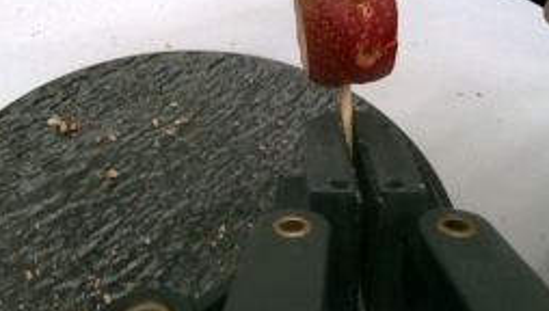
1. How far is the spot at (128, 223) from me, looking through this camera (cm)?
Approximately 19.6 cm.
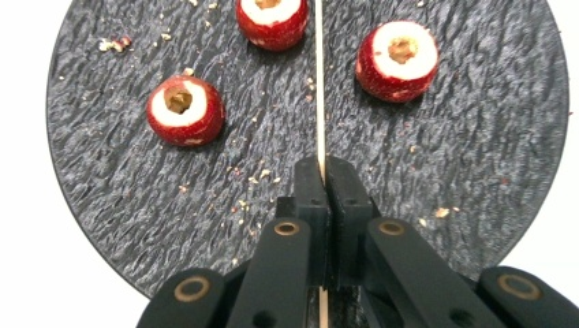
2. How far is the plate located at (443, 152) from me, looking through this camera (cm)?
Approximately 11.9 cm.
